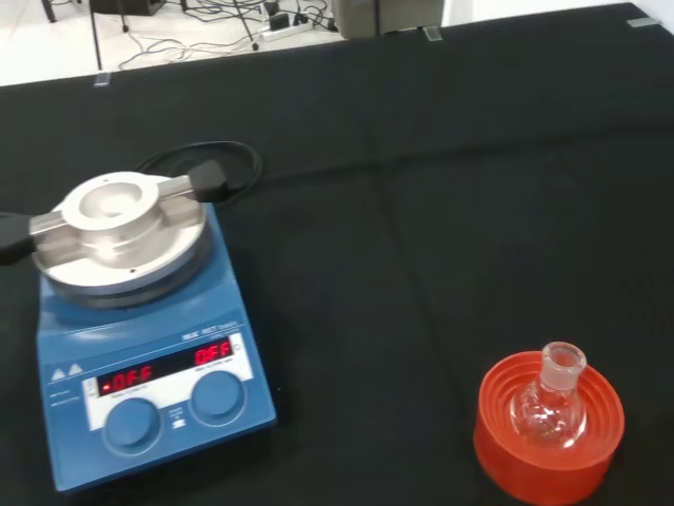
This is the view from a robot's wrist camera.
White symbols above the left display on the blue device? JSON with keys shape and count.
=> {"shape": "triangle", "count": 2}
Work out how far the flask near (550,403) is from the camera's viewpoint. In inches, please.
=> 16.9 inches
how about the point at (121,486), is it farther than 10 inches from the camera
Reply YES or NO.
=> YES
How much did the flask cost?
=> Can't tell from the photo.
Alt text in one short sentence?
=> A blue lab hotplate and a small glass flask in a red holder sit on a black-covered table.
